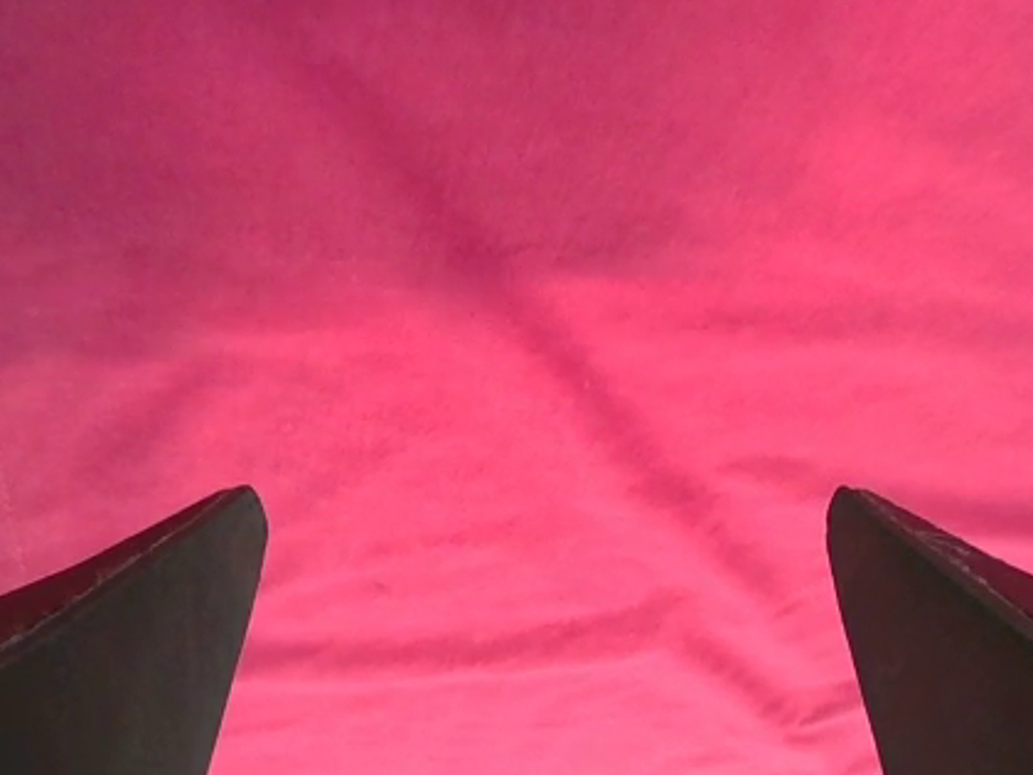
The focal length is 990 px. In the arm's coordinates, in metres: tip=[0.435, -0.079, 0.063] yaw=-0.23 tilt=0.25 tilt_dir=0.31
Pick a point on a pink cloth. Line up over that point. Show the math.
Pink cloth: pixel (554, 180)
Spot straight below the gripper: (472, 312)
Gap right in the image ≈ 0.014 m
Gap up in the image ≈ 0.026 m
Image right, in the arm's axes = (cos(yaw), sin(yaw)) = (cos(-0.23), sin(-0.23)) = (0.974, -0.228)
Image up, in the arm's axes = (-sin(yaw), cos(yaw)) = (0.228, 0.974)
Move = gap right × image right + gap up × image up = 0.014 × (0.974, -0.228) + 0.026 × (0.228, 0.974) = (0.020, 0.022) m
Target = tip + move = (0.435, -0.079) + (0.020, 0.022) = (0.455, -0.057) m
Length of the move = √(0.020² + 0.022²) = 0.030 m
Already lined up (within 0.02 m)? 0.030 ≥ 0.02, so no
